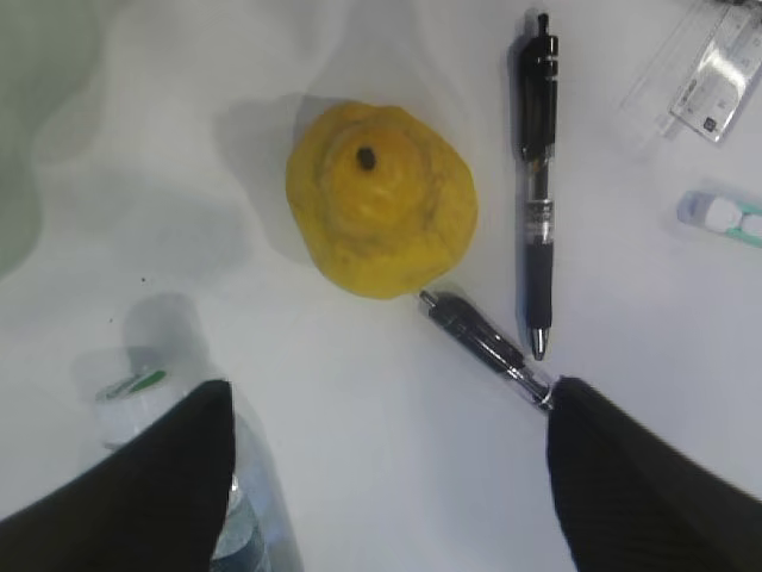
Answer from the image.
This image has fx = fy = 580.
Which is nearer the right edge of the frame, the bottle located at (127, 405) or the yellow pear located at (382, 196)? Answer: the yellow pear
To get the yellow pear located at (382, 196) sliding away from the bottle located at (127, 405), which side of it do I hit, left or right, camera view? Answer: left
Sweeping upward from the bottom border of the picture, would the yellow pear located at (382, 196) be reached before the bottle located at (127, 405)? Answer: no
